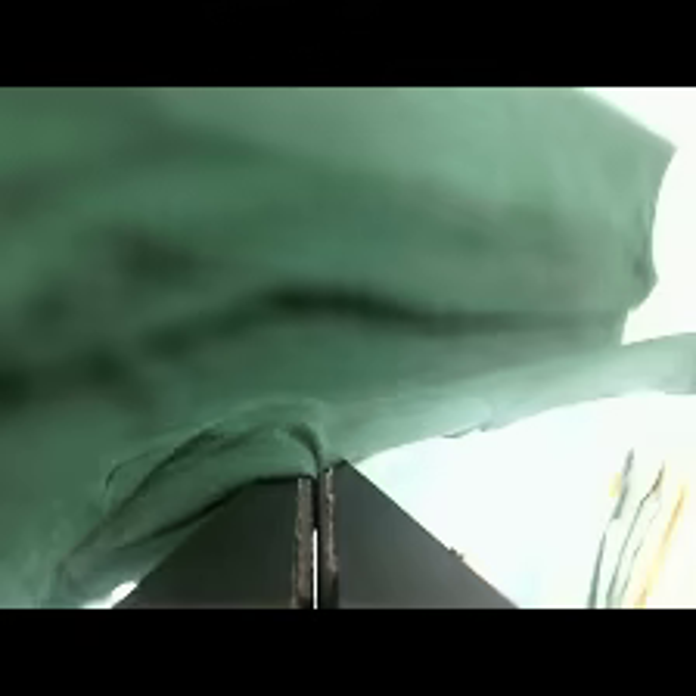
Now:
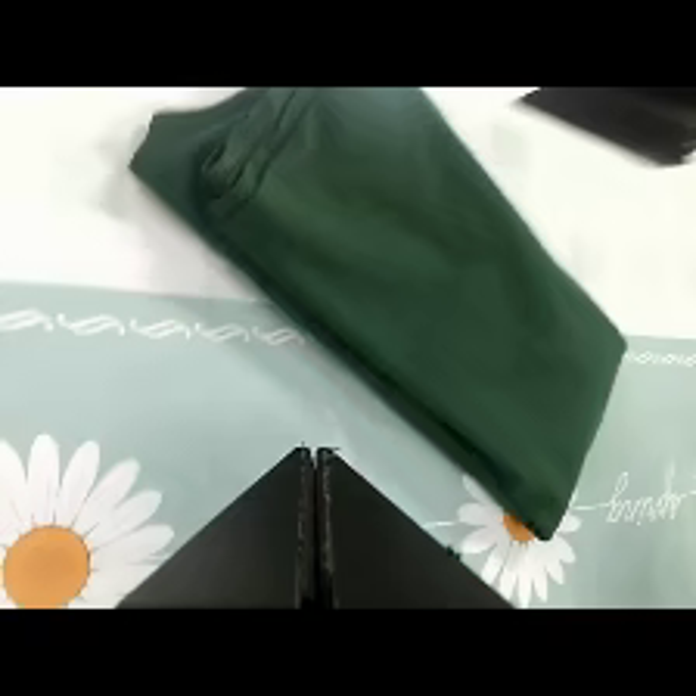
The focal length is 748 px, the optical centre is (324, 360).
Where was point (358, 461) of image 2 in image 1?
[353, 598]
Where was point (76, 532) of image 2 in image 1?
out of view
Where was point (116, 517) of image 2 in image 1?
out of view
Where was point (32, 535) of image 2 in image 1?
out of view
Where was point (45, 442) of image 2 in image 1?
out of view
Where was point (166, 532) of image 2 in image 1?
out of view
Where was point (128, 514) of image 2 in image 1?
out of view
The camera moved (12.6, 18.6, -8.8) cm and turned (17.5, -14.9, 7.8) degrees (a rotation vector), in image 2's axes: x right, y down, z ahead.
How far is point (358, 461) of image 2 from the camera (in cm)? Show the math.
Match in image 1: (353, 598)
Lens distortion: small
Corrected for the turn = (353, 598) rotated by (-17.5, 14.9, -7.8) degrees = (637, 888)
Disparity in y = 888 - 461 = 427 px
Pixels from centre = 888 - 360 = 528 px
Depth = (focal length * move down - pixels from centre * move ahead) / disparity = (748 * 18.6 - 528 * (-8.8)) / 427 = (13912.8 - (-4646.4)) / 427 = 18559.2 / 427 = 43.5 cm
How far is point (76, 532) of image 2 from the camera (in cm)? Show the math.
Match in image 1: out of view, so can't triangulate
Depth ≈ 33.8 cm
